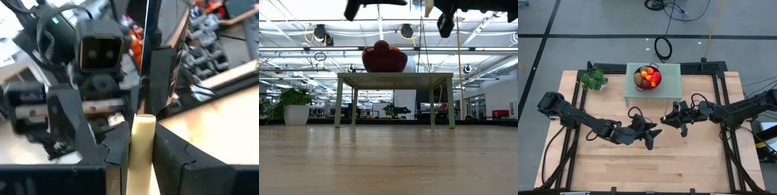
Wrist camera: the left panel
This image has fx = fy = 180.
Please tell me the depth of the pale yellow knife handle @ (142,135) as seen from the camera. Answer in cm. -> Around 9.1 centimeters
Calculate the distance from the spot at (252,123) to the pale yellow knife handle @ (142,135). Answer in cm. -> Around 45.8 centimeters
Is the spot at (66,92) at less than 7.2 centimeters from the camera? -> No
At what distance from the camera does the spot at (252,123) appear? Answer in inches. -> Around 17.3 inches
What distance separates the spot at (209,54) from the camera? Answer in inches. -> Around 81.6 inches
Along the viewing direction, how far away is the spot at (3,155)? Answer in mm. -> Around 3525 millimeters
